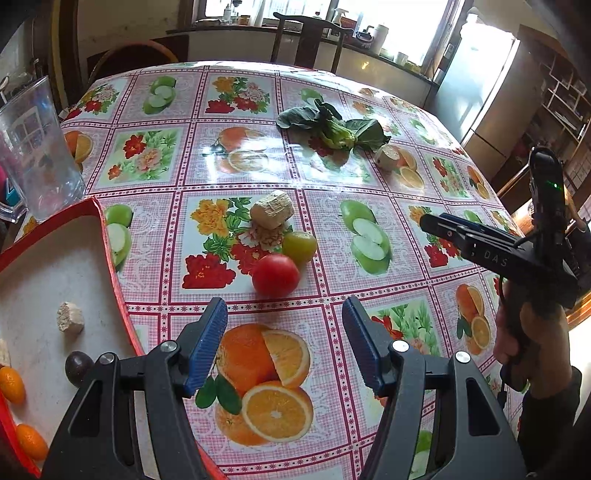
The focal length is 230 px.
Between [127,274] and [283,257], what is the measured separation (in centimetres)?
12.7

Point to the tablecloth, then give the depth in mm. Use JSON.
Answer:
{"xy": [369, 185], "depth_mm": 264}

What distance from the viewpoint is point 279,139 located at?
0.901 ft

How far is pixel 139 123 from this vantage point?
0.235 meters

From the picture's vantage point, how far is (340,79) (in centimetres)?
37.3

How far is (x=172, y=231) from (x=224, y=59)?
1435 millimetres

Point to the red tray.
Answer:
(111,255)

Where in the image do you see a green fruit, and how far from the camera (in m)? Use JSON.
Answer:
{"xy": [299, 246], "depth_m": 0.173}

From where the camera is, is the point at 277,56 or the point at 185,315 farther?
the point at 277,56

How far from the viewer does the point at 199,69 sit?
278 mm

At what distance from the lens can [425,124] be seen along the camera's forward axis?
1.312ft

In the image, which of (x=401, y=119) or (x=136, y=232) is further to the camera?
(x=401, y=119)

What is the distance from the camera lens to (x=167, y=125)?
0.246m

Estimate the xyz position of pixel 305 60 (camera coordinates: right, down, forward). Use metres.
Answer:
(0.123, -1.045, 0.999)

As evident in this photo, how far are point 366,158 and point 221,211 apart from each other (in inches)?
8.64

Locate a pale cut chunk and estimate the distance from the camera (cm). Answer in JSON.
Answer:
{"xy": [272, 214], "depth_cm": 18.3}

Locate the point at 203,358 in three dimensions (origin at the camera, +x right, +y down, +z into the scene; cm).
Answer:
(-3.1, 4.5, 7.7)

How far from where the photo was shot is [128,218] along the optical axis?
0.179m

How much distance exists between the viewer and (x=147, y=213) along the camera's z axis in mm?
186

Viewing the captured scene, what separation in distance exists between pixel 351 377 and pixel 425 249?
17.0 centimetres

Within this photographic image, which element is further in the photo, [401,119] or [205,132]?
[401,119]
